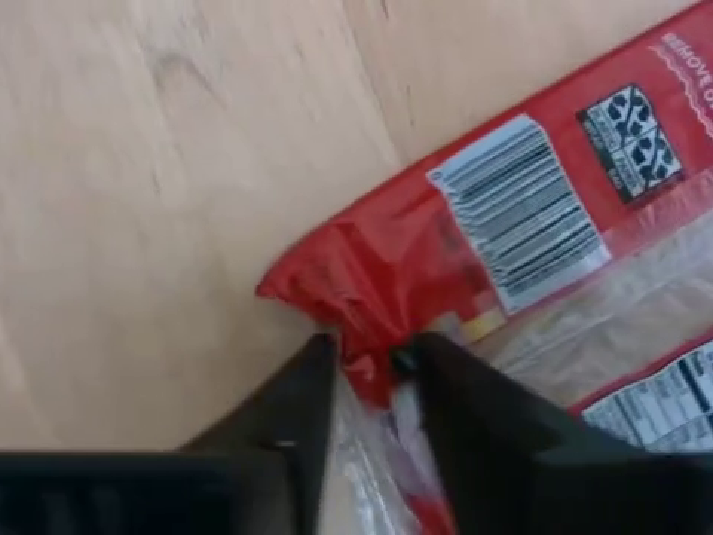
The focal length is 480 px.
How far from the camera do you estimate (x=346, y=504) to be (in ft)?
0.330

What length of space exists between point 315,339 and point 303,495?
41mm

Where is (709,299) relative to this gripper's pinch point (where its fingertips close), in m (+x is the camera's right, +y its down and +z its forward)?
(0.074, -0.012, 0.000)

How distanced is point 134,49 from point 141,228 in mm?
37

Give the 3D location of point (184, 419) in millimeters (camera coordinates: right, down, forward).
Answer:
(-36, 32, 99)

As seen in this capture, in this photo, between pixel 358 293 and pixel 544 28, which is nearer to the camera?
pixel 358 293

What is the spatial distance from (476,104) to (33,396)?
0.379 ft

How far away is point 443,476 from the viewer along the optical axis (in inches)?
3.51

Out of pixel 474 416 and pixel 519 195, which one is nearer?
pixel 474 416

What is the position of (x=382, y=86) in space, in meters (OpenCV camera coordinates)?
(0.006, -0.041, 0.110)

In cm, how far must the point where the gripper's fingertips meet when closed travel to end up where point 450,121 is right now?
5.7

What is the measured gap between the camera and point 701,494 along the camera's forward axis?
0.120 ft

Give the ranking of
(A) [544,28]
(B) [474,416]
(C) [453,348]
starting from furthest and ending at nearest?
(A) [544,28] > (C) [453,348] > (B) [474,416]

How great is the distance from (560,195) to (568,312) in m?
0.025

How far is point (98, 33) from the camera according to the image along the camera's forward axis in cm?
9.4

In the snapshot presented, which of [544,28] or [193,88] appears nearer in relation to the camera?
[193,88]

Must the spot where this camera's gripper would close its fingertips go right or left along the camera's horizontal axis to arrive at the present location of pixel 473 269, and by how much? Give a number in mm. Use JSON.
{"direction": "right", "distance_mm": 20}

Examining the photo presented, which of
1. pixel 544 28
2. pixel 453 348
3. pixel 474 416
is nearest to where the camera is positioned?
pixel 474 416

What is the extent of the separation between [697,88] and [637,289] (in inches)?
1.79

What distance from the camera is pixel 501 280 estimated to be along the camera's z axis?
10.1 centimetres

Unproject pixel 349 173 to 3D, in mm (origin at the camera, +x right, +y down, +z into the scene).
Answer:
(-2, -21, 108)

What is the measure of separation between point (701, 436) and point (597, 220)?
5.4cm

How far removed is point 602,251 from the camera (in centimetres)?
10.4

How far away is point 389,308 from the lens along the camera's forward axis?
0.098 m

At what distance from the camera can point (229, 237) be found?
0.331ft

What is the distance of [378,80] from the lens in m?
0.110
